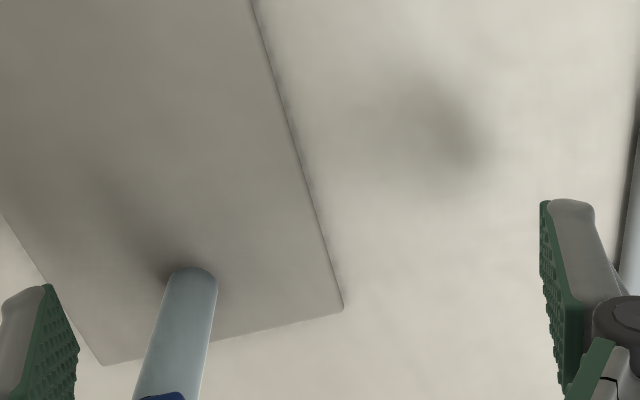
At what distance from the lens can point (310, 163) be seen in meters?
0.18

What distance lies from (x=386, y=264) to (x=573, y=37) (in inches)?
3.82

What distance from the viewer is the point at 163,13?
14.6cm

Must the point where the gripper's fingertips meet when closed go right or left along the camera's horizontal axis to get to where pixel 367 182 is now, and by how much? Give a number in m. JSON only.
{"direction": "right", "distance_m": 0.022}

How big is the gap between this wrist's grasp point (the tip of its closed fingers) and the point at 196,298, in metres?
0.04

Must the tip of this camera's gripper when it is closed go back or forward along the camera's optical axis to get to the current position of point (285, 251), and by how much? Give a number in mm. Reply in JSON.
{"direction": "forward", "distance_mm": 31}

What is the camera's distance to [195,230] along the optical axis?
18.1 centimetres

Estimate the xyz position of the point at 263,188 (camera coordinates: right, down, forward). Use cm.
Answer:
(-1.9, -0.4, 17.5)

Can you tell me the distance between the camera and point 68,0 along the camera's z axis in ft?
0.47

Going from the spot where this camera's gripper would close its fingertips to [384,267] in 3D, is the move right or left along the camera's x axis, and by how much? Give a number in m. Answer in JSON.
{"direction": "right", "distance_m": 0.030}

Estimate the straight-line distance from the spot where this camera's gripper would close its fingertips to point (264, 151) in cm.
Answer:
4.1

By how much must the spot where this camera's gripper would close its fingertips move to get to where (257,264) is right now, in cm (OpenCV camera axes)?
(-1.6, 0.0, 3.3)

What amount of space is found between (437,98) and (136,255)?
11.4 centimetres

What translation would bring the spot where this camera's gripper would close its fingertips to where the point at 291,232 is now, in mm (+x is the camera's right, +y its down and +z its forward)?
(-4, -11, 27)

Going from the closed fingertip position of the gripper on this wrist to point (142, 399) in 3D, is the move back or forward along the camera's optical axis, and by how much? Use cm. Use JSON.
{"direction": "back", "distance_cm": 1.8}

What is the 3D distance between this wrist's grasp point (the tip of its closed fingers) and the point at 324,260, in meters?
0.04

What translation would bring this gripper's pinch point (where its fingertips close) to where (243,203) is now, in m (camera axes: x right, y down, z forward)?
(-0.020, -0.021, 0.020)

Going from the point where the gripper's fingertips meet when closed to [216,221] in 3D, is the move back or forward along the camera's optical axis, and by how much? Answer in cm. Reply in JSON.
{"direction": "forward", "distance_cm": 2.3}

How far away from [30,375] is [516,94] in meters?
0.15

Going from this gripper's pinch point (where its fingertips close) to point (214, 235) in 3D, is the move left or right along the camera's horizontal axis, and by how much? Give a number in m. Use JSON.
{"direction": "left", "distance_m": 0.030}
